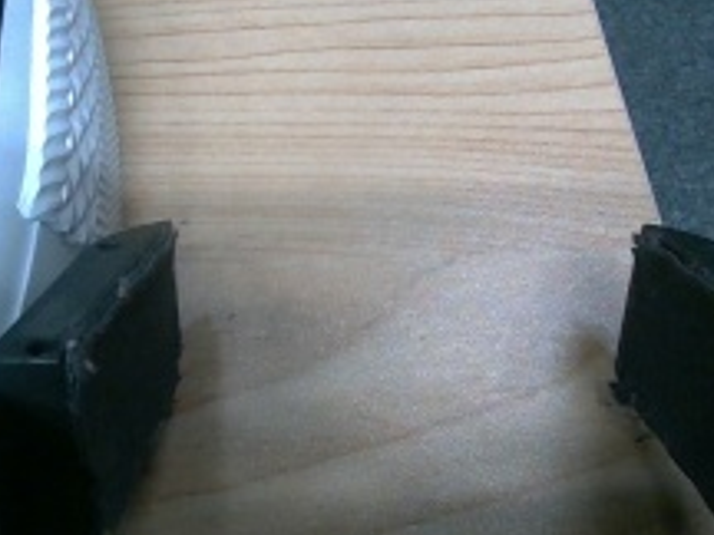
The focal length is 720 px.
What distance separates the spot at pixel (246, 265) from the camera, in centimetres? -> 11.5 centimetres.
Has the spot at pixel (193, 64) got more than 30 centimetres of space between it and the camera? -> No.
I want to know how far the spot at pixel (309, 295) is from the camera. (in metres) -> 0.113 metres.
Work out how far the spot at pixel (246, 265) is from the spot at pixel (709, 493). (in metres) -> 0.071 metres.
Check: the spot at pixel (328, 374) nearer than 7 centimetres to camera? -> No.
